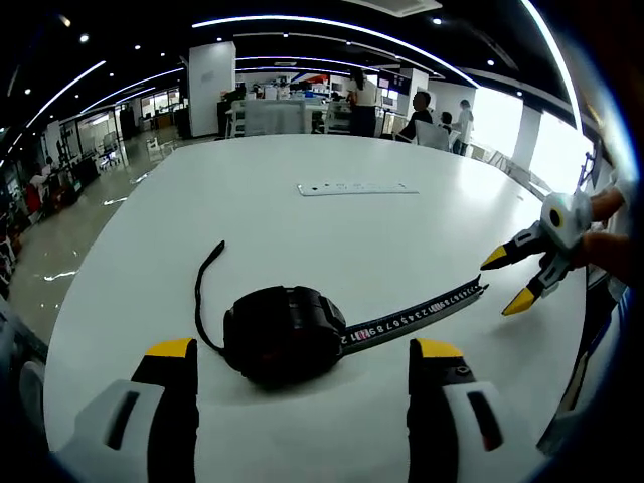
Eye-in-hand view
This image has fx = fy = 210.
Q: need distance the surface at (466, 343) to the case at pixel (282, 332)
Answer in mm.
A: I'd say 215 millimeters.
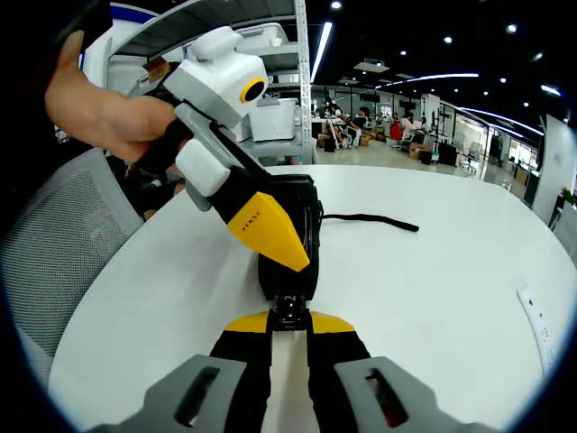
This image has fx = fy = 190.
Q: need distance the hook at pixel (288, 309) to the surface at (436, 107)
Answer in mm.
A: I'd say 6535 millimeters.
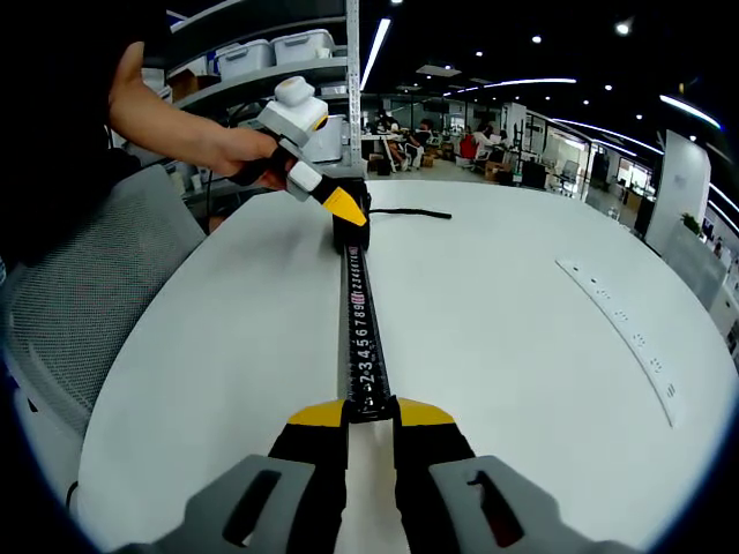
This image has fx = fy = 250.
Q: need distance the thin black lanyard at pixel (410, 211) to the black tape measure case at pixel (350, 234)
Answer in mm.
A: I'd say 169 millimeters.
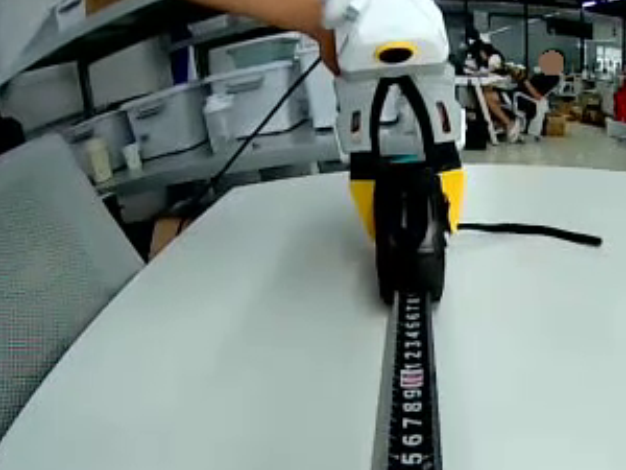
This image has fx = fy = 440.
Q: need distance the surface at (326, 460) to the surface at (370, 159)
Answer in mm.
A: I'd say 222 millimeters.
